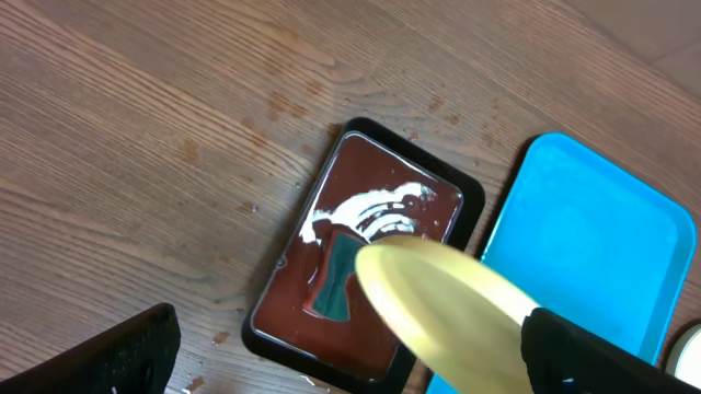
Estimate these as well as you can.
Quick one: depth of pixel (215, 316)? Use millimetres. Approximately 380 mm.
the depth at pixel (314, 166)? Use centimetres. About 41.1 cm.
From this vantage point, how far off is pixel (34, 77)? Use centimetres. That's 35.3 cm.
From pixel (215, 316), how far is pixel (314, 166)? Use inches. Close to 7.7 in.
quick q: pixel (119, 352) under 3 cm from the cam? no
